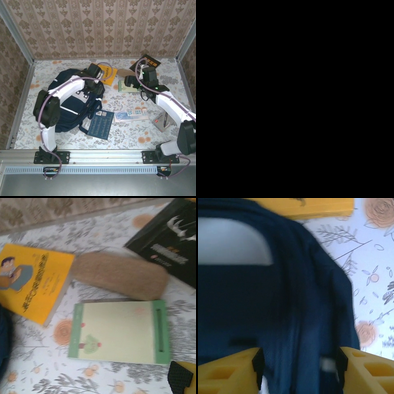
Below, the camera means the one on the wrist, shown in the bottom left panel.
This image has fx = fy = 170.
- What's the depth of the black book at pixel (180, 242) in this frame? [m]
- It's roughly 0.292 metres from the lens.
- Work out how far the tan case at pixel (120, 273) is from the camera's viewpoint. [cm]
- The depth is 27.2 centimetres.
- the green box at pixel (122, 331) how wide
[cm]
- About 9.3 centimetres.
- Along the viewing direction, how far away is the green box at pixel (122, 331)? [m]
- About 0.255 metres from the camera.
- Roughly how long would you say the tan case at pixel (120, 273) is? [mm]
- Maybe 162 millimetres.
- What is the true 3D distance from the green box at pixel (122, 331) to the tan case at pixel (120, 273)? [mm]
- They're about 90 millimetres apart.
